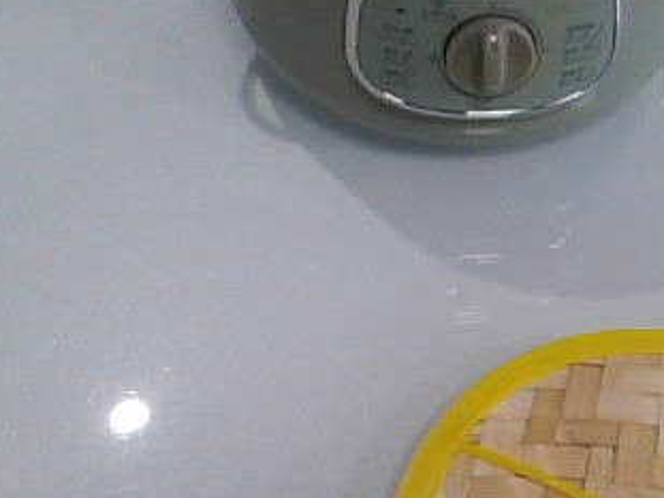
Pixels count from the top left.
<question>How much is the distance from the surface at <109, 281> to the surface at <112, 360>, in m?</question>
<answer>My estimate is 0.044 meters.</answer>
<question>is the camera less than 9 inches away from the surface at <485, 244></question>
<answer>No.</answer>
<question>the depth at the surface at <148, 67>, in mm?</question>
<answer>Close to 589 millimeters.</answer>
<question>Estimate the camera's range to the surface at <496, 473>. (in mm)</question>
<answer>That's 405 millimeters.</answer>
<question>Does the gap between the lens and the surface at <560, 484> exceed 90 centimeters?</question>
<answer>No.</answer>
